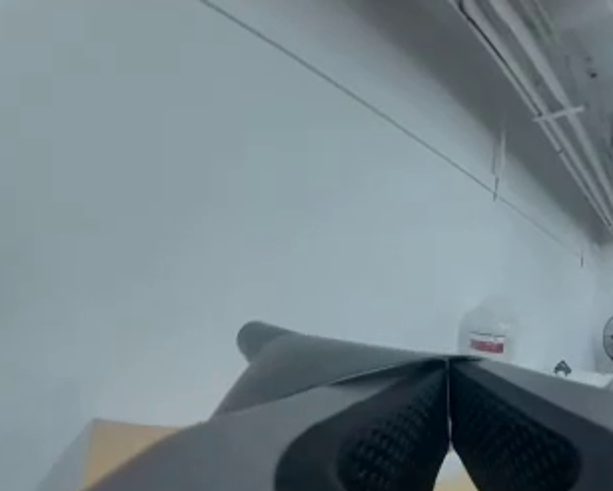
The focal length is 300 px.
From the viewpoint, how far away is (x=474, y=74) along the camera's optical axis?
1.789m

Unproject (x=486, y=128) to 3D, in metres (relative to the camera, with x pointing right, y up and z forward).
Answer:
(1.263, 0.867, 1.820)

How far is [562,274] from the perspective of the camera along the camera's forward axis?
2374mm

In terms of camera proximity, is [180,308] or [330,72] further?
[330,72]

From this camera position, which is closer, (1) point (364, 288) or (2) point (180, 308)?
(2) point (180, 308)

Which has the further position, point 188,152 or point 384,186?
point 384,186

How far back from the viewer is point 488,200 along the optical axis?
1777 millimetres

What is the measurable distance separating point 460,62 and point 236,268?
195.8 centimetres

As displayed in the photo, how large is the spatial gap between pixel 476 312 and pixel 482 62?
1984 mm

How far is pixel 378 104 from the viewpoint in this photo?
136.1 centimetres

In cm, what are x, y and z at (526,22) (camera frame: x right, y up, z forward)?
(130.4, 149.3, 127.7)

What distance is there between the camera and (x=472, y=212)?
167.8 cm

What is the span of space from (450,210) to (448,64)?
103.1 cm

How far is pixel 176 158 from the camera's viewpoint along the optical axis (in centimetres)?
99.4

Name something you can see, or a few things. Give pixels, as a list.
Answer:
- wall (98, 148)

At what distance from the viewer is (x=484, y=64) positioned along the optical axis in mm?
1868

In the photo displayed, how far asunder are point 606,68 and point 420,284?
2966 mm

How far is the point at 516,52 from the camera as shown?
4.192ft
